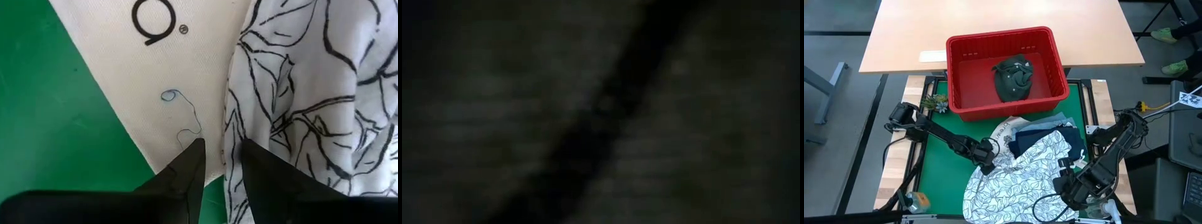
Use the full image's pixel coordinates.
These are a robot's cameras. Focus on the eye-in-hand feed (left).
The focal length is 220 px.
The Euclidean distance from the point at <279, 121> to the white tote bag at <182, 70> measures 5 centimetres.
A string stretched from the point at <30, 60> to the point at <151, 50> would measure 5 centimetres.
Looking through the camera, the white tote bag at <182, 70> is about 10 centimetres away.
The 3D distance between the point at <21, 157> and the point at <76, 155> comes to 2 centimetres.
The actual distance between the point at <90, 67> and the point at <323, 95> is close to 10 centimetres.
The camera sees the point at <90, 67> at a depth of 10 centimetres.
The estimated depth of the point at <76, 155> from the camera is 10 centimetres.
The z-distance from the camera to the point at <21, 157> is 10 centimetres.
